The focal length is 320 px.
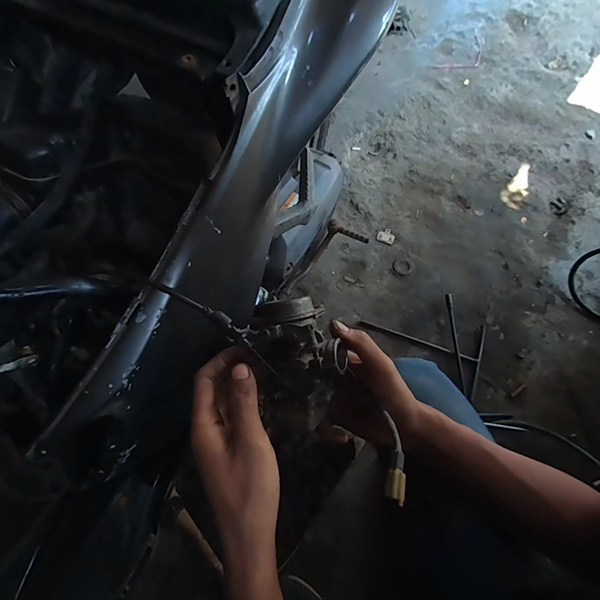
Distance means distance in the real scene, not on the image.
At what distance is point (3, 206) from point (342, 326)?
0.38 m

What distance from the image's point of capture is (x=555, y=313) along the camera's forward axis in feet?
2.77

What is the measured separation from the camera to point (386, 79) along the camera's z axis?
128.4cm

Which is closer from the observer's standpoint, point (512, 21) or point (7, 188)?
point (7, 188)

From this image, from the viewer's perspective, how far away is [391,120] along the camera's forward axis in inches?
46.54

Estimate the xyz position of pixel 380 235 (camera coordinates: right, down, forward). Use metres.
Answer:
(0.242, -0.194, 0.977)

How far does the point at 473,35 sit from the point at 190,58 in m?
1.66

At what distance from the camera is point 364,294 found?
0.90 metres

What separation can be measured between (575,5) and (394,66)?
38.12 inches

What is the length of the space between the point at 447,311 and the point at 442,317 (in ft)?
0.06

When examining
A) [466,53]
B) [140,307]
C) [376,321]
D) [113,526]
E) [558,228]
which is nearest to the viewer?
[140,307]

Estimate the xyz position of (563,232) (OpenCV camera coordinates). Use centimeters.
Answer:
(77.2, -19.7, 94.9)

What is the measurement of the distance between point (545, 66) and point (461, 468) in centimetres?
165.1

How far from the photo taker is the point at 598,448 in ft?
2.26

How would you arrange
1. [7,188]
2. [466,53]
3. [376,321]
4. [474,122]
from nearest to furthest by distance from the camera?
[7,188] → [376,321] → [474,122] → [466,53]

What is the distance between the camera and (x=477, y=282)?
2.955ft

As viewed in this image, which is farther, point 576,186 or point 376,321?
point 576,186

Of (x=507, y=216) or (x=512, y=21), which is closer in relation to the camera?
(x=507, y=216)

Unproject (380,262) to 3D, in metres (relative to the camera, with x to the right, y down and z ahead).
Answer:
(0.232, -0.110, 0.940)

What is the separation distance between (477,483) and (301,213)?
37.5cm

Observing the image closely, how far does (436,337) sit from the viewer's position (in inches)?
32.89

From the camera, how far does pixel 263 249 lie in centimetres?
37.6

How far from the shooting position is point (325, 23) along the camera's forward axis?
29.7cm
